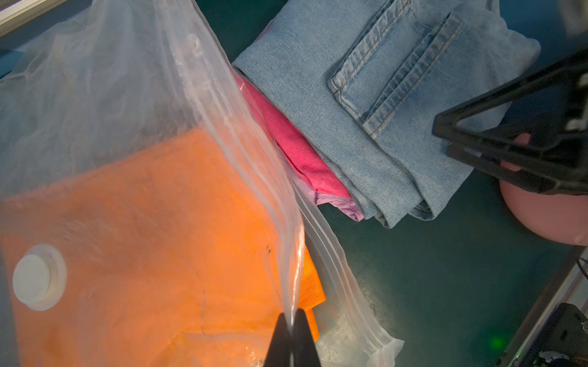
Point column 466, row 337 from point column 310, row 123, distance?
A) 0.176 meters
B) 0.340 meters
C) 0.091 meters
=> B
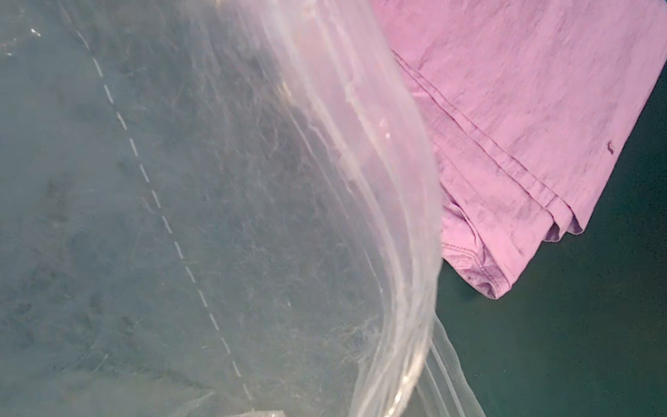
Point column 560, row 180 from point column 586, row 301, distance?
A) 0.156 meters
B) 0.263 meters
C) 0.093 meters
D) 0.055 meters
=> C
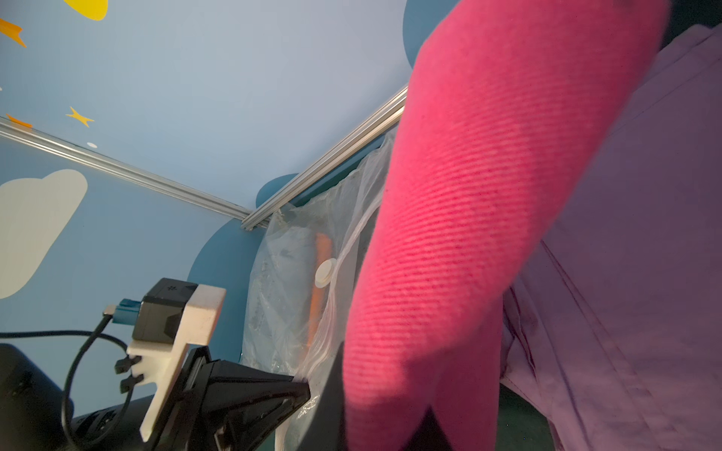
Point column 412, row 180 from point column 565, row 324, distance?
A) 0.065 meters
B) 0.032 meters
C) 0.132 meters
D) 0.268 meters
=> D
